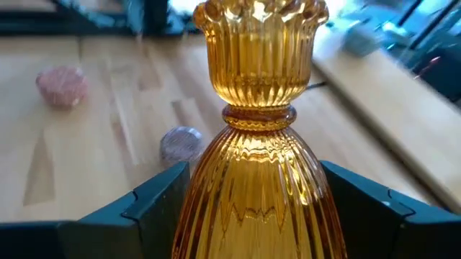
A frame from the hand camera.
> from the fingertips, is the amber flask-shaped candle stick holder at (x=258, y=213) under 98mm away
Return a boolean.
true
